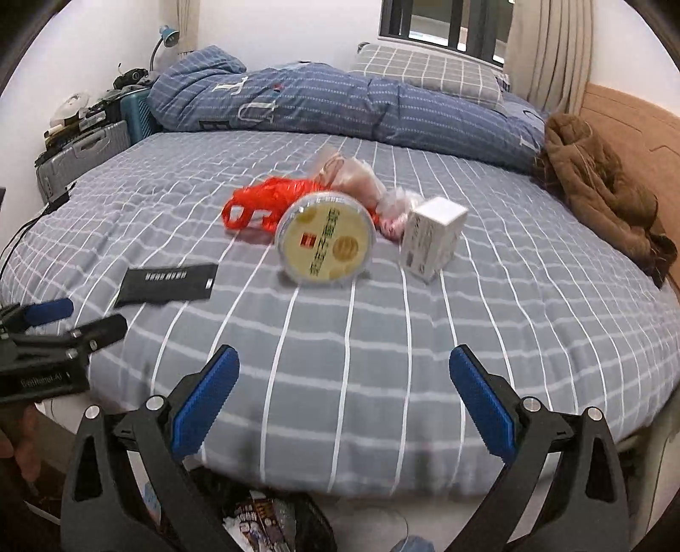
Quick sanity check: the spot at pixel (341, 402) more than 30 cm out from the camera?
No
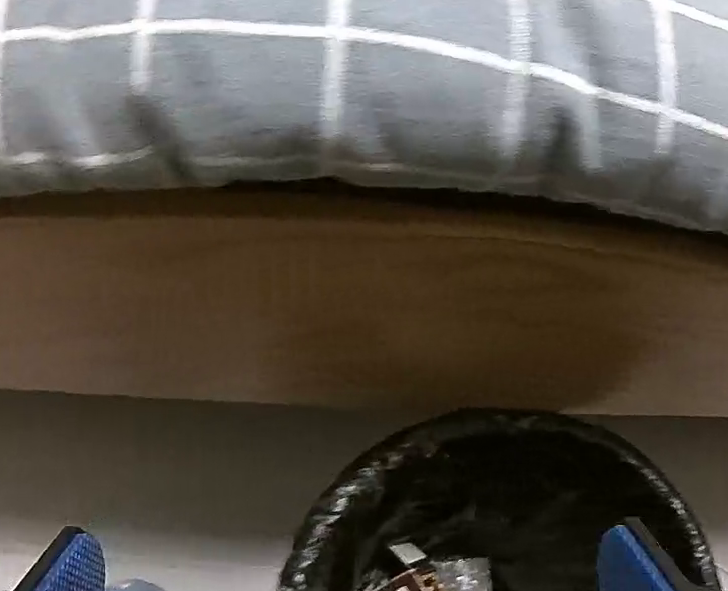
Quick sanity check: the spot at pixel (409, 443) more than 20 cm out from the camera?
Yes
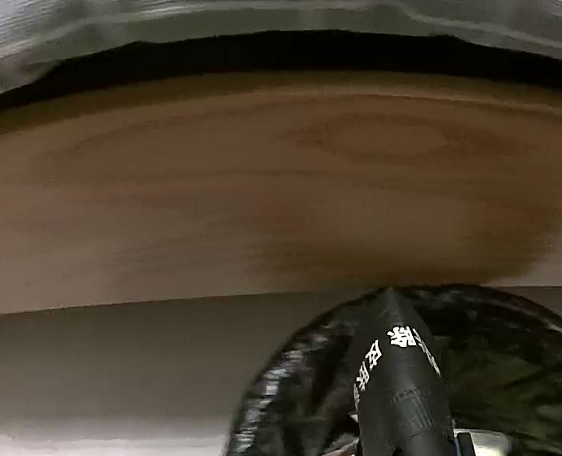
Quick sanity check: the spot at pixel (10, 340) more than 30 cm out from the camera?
Yes
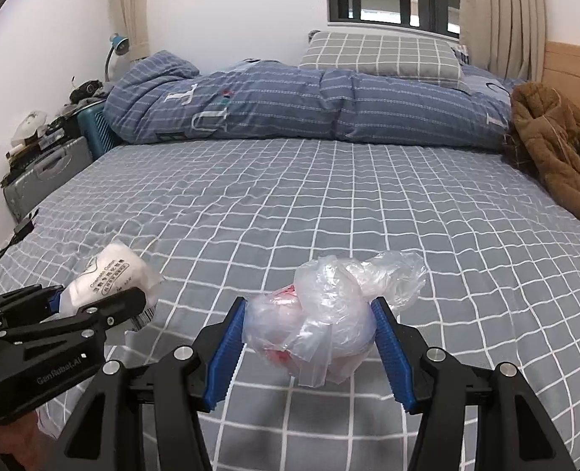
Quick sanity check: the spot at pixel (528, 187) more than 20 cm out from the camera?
Yes
